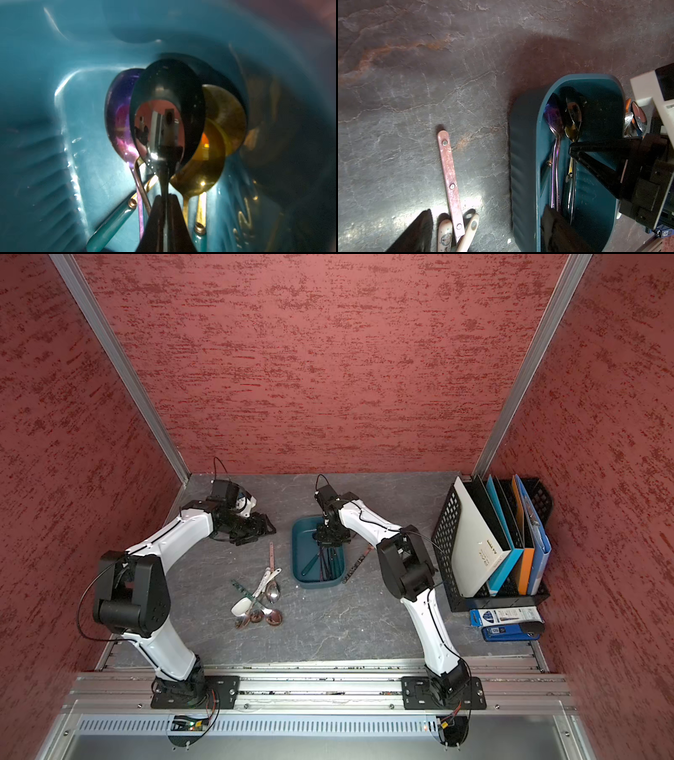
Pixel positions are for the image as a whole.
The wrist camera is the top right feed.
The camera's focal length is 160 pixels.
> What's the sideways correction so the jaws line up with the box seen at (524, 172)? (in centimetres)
right: 4.0
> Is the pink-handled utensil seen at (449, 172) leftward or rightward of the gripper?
left
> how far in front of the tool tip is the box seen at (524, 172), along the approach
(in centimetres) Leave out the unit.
7.9
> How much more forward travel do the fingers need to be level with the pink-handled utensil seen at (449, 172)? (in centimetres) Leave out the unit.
7.1
